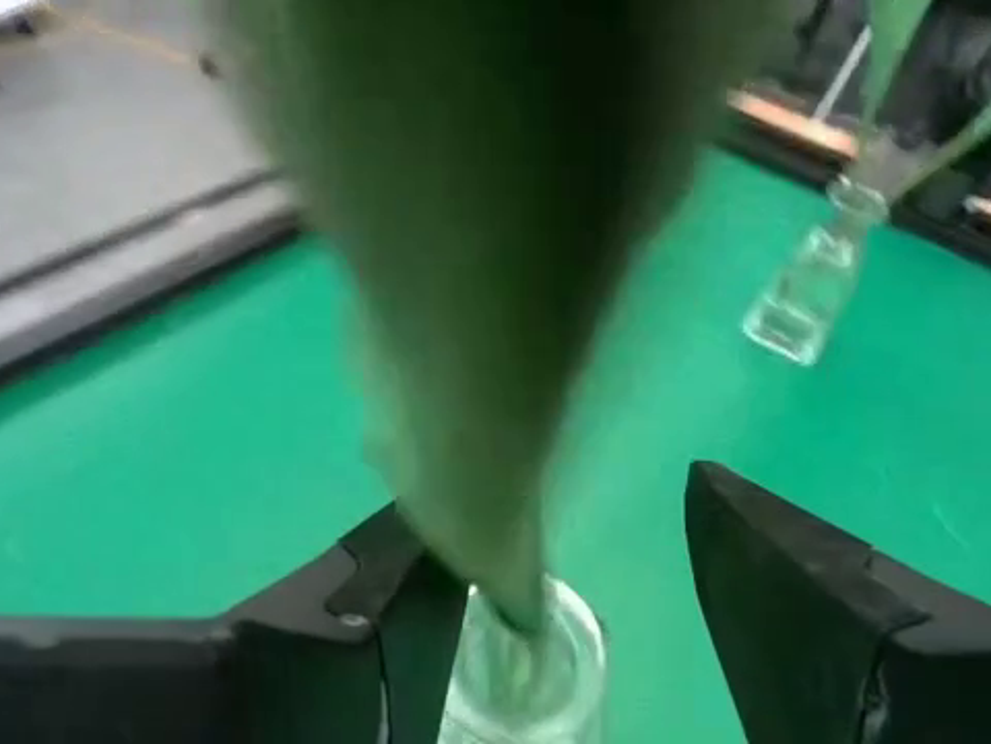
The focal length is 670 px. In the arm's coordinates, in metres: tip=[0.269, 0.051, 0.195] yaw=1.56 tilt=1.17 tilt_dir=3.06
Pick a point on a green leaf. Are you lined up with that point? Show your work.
Green leaf: at (892, 29)
Spot straight below the gripper: below the image
Error right in the image ≈ 0.172 m
Error up in the image ≈ 0.271 m
Image right, in the arm's axes = (cos(yaw), sin(yaw)) = (cos(1.56), sin(1.56)) = (0.011, 1.000)
Image up, in the arm's axes = (-sin(yaw), cos(yaw)) = (-1.000, 0.011)
Move = error right × image right + error up × image up = 0.172 × (0.011, 1.000) + 0.271 × (-1.000, 0.011) = (-0.269, 0.175) m
Target = tip + move = (0.269, 0.051) + (-0.269, 0.175) = (0.000, 0.226) m
Distance to move = √((-0.269)² + 0.175²) = 0.321 m
Lined up (within 0.02 m)? 0.321 ≥ 0.02, so no
